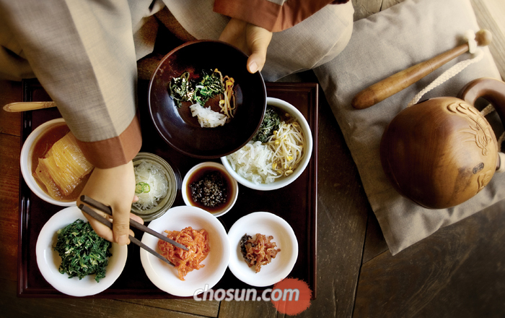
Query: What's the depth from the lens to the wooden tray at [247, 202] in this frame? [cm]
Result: 66.2
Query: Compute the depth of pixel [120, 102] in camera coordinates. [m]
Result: 0.498
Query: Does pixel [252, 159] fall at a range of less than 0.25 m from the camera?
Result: No.
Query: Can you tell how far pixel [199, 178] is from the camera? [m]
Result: 0.655
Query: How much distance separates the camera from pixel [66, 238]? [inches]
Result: 23.4
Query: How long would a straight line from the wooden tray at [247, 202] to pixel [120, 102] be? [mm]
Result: 280
